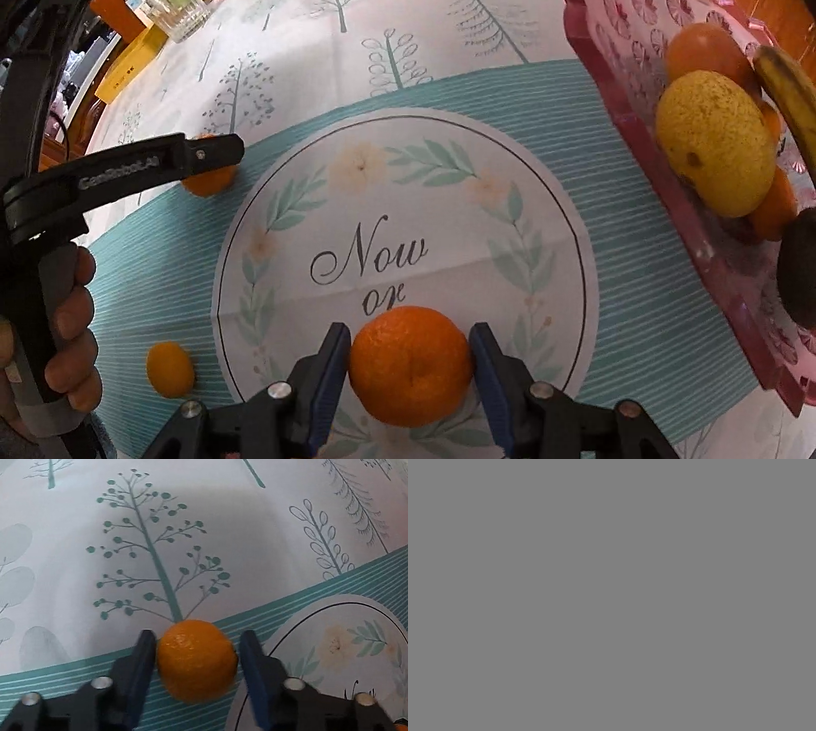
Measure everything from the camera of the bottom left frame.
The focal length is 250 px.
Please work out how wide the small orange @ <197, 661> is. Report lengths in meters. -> 0.037
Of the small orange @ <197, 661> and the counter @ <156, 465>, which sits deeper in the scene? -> counter
